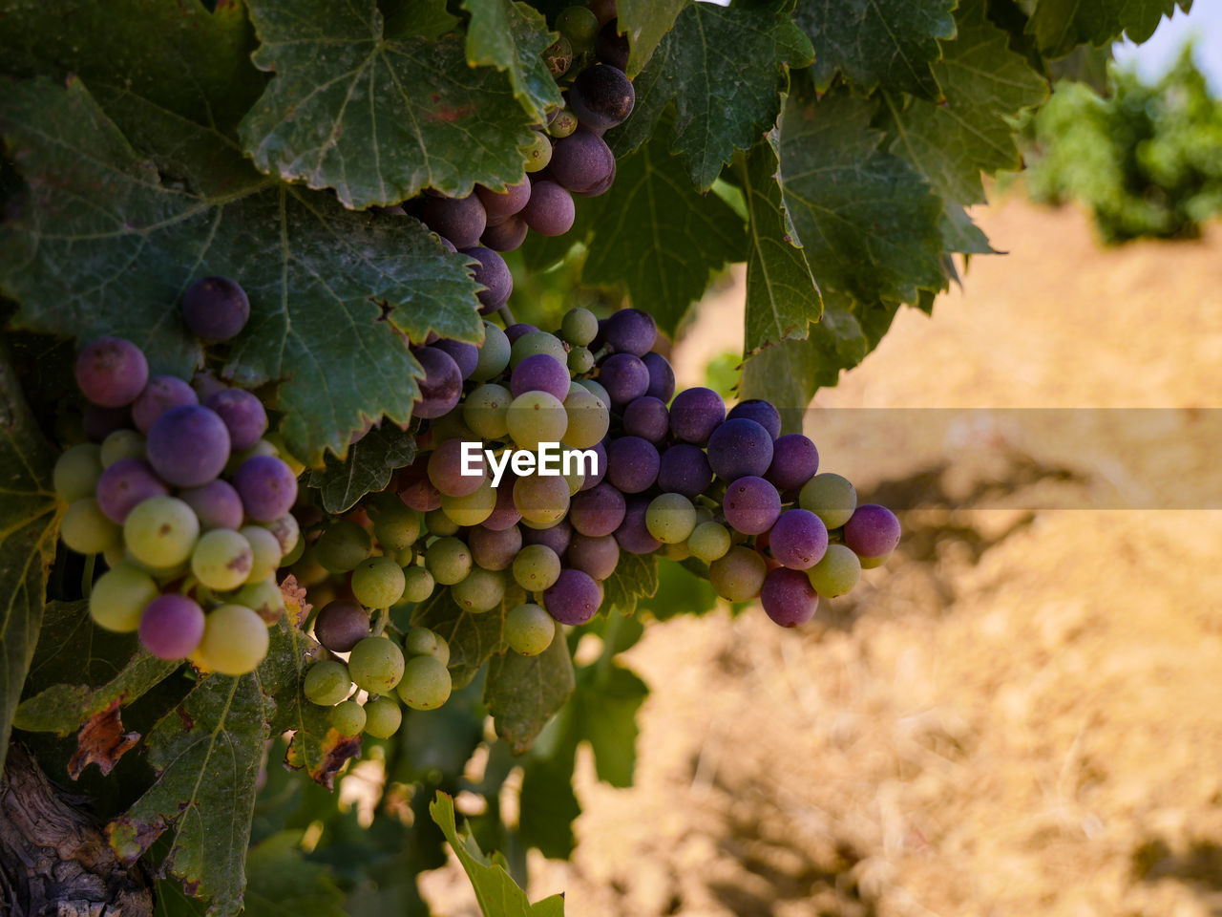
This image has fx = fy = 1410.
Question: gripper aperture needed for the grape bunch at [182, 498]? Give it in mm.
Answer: 45 millimetres

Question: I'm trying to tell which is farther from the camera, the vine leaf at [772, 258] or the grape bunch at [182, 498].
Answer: The vine leaf

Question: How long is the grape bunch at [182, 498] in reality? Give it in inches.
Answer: 2.8 inches

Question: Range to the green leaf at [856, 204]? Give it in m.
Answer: 0.444 metres

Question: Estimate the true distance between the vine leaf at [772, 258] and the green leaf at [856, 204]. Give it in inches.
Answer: 2.7 inches

